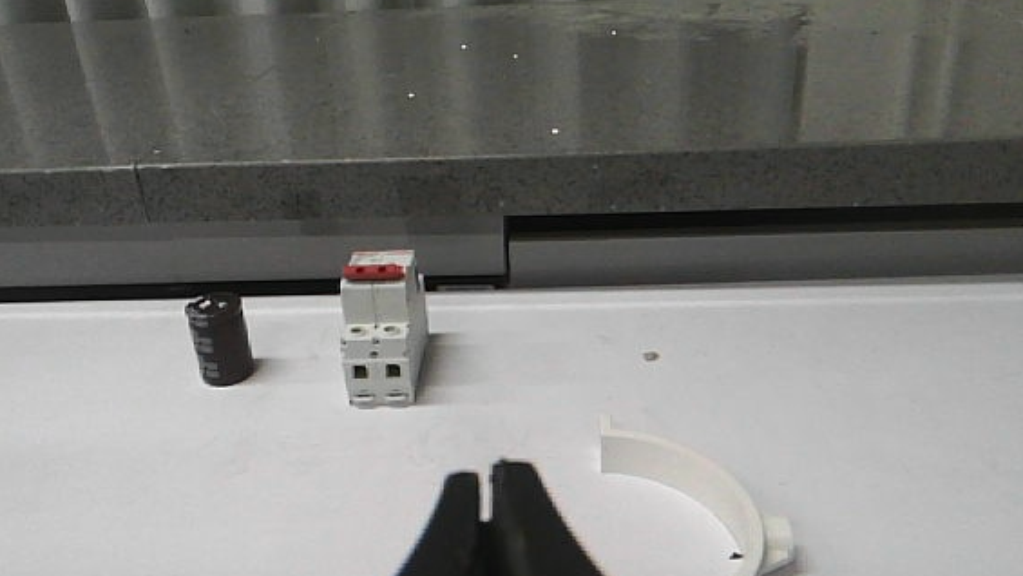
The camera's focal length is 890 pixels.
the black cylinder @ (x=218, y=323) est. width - 2.9 cm.
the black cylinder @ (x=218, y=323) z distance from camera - 48.8 cm.
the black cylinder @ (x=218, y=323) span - 5.2 cm.
